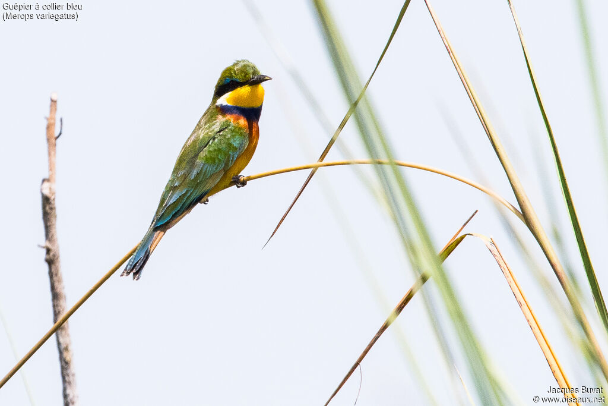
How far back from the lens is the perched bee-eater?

From the viewpoint of this photo, the perched bee-eater is 23.4in away.

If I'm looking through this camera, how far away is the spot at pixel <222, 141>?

Measured from the camera, the spot at pixel <222, 141> is 23.8in away.

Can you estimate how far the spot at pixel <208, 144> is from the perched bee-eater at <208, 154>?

The perched bee-eater at <208, 154> and the spot at pixel <208, 144> sit about 0.5in from each other.

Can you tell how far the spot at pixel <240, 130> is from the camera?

Looking through the camera, the spot at pixel <240, 130> is about 24.2in away.

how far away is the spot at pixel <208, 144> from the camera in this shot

The z-distance from the camera to the spot at pixel <208, 144> is 23.8in.

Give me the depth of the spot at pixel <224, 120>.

Measured from the camera, the spot at pixel <224, 120> is 24.4in away.

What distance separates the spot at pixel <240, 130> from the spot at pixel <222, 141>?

The estimated distance from the spot at pixel <222, 141> to the spot at pixel <240, 130> is 0.7in.

